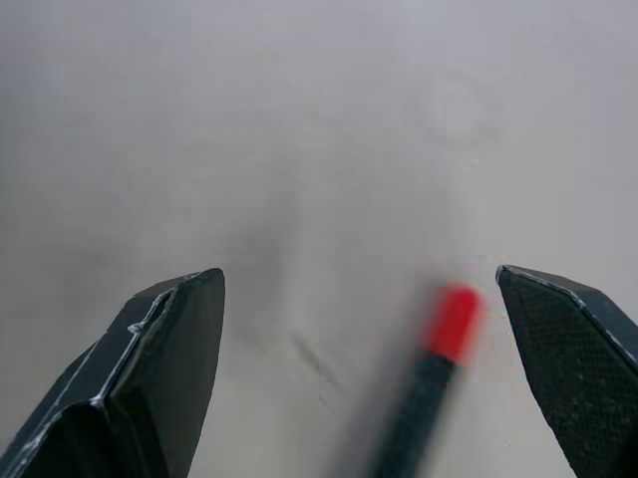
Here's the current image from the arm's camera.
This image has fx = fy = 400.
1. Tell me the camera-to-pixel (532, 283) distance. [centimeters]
approximately 8.3 centimeters
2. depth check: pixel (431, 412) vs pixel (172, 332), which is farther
pixel (431, 412)
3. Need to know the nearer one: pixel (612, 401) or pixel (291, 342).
pixel (612, 401)
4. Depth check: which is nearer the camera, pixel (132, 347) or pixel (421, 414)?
pixel (132, 347)
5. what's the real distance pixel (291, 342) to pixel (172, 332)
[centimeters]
approximately 7.5 centimeters
